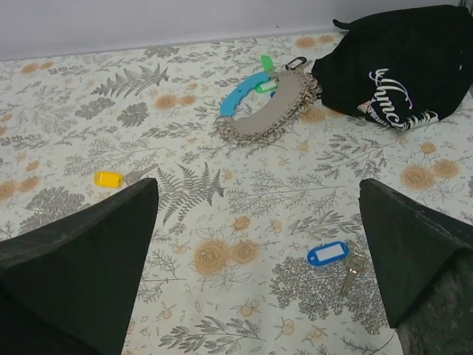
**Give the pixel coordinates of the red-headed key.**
No red-headed key in view, so I can't say.

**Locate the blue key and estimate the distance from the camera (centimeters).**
[328, 255], 40.2 centimeters

